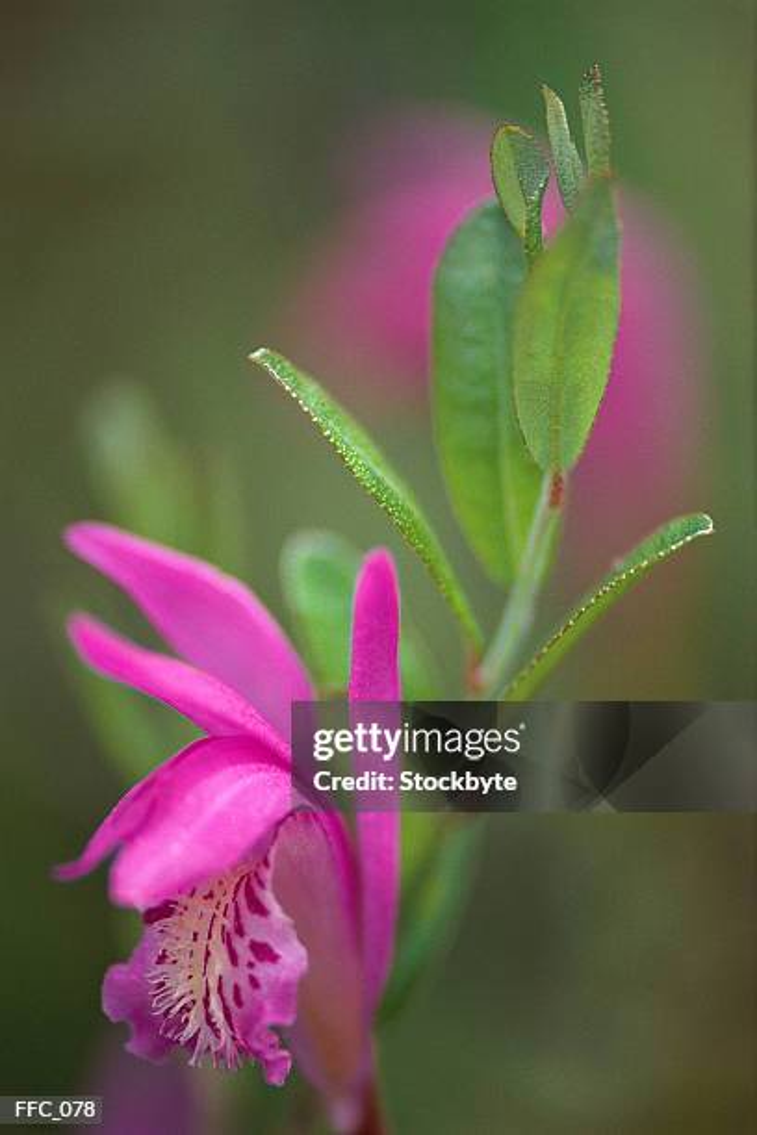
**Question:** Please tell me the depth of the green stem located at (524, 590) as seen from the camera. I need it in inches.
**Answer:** 6.5 inches.

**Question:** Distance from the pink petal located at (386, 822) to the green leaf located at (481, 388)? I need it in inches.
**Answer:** 1.3 inches.

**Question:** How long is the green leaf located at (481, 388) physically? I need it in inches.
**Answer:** 1.1 inches.

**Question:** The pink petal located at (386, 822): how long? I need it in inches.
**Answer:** 1.3 inches.

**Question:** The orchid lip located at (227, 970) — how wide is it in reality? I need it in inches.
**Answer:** 0.5 inches.

